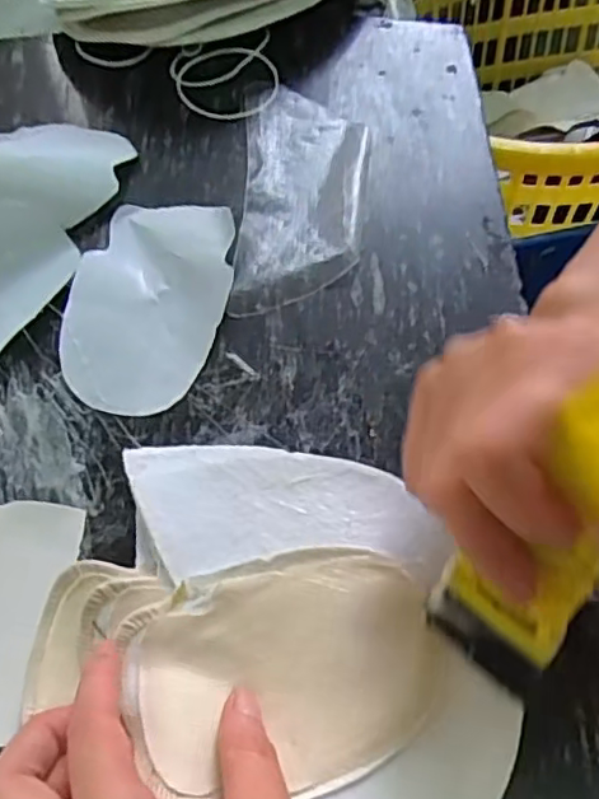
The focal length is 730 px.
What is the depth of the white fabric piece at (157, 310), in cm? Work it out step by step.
Edge pixels: (146, 208), (146, 416)
True size ≈ 9.5 cm
Size in the image = 416 − 208 = 208 px
Distance = focal length × true size ÷ size in the image = 730 × 9.5 ÷ 208 = 33.3 cm
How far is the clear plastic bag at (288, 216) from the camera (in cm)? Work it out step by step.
Edge pixels: (282, 86), (256, 315)
True size ≈ 11.4 cm
Size in the image = √((282 − 256)² + (315 − 86)²) = 230 px
Distance = focal length × true size ÷ size in the image = 730 × 11.4 ÷ 230 = 36.2 cm
